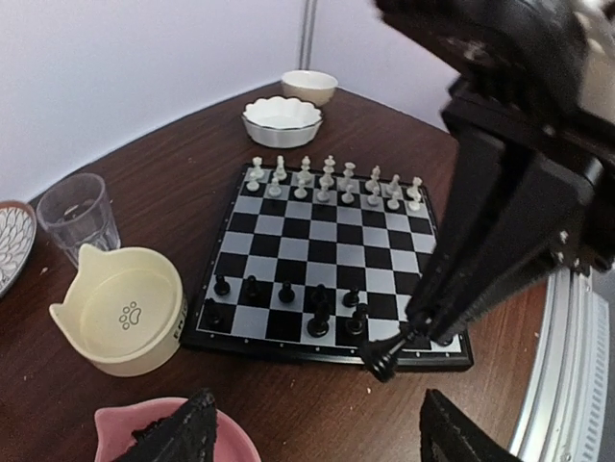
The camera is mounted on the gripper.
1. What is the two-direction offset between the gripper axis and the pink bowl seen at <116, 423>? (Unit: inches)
5.9 inches left, 4.4 inches down
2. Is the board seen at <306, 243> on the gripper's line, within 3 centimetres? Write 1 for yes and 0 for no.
0
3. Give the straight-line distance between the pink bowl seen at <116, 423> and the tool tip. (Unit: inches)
about 7.5 inches
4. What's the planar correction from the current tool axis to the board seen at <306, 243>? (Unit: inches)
0.6 inches left, 2.6 inches down
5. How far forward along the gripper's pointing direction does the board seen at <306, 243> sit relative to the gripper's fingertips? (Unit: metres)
about 0.266 metres
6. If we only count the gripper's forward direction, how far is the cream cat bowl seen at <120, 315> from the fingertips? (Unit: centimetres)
about 15.6 centimetres
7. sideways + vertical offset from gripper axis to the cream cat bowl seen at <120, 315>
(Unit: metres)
0.198 metres left, 0.095 metres down
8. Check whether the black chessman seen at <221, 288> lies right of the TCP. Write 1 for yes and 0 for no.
0
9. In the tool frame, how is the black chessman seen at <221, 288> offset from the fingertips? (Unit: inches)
3.7 inches left, 3.1 inches down, 7.5 inches forward
